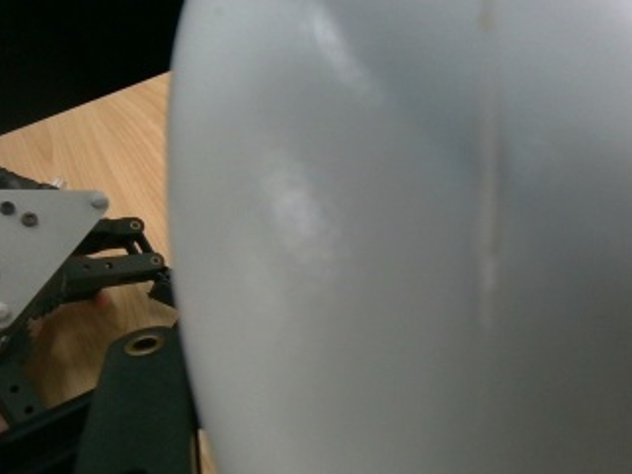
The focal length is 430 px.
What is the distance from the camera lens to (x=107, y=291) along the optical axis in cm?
28.5

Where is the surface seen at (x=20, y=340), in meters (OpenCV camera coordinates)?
(-0.120, 0.042, 0.185)

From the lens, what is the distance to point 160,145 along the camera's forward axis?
374mm

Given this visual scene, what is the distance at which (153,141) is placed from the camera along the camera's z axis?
379mm

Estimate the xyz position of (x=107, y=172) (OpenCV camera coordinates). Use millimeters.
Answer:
(-166, -52, 358)

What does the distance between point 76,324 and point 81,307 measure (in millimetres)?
12

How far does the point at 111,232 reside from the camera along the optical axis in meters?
0.228

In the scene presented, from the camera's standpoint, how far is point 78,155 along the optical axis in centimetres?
37.7

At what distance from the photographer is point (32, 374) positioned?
0.255 metres

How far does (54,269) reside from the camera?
0.510ft

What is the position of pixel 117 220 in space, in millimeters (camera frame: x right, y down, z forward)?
(-103, -9, 233)

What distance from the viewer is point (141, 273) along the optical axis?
0.767 feet

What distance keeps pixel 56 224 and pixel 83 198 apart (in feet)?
0.046

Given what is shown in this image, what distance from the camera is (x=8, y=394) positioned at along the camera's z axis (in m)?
0.177

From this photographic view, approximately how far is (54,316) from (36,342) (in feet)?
0.057
